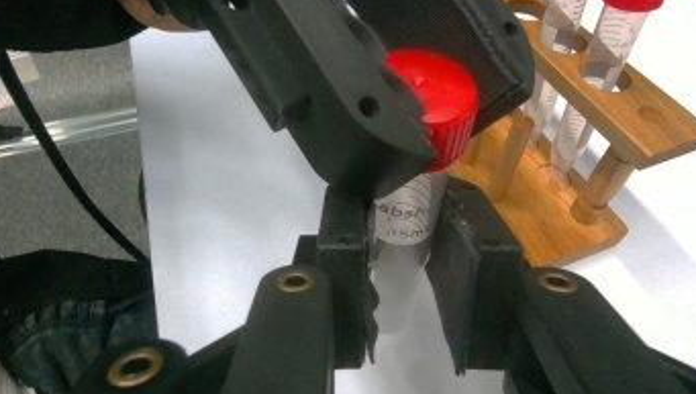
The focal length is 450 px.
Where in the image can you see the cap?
(435, 101)

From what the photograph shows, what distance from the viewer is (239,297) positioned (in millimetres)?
225

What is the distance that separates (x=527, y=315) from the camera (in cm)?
6.7

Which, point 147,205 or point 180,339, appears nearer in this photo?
point 180,339

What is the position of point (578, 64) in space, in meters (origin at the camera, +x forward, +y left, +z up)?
(0.201, -0.106, 0.061)

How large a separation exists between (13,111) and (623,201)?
4.910 feet

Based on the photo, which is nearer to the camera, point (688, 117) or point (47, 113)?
point (688, 117)

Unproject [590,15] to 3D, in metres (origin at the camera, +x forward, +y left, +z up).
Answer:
(0.380, -0.213, 0.159)

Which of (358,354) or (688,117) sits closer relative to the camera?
(358,354)

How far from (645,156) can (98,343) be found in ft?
1.02

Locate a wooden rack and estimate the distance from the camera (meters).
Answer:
[605,182], 0.207 meters

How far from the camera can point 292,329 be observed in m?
0.06

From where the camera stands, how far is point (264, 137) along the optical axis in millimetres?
294

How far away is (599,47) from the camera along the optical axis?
181mm

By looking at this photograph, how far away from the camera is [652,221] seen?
0.825 feet

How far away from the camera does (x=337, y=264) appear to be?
2.93 inches

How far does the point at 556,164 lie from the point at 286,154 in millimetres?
160

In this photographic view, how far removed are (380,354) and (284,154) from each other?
0.14 meters

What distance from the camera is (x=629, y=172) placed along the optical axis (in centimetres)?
19.8
